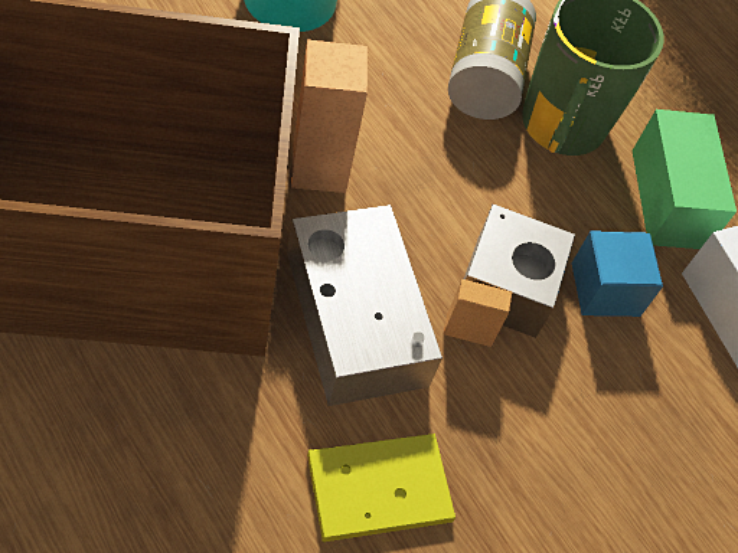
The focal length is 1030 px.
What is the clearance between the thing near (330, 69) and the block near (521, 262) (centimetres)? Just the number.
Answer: 11.0
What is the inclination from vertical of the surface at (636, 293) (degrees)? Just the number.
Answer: 1
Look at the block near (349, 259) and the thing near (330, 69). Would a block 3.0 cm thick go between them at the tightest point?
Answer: Yes
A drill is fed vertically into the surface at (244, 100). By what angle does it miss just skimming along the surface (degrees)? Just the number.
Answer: 0
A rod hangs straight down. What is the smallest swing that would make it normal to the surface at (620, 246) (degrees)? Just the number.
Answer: 0
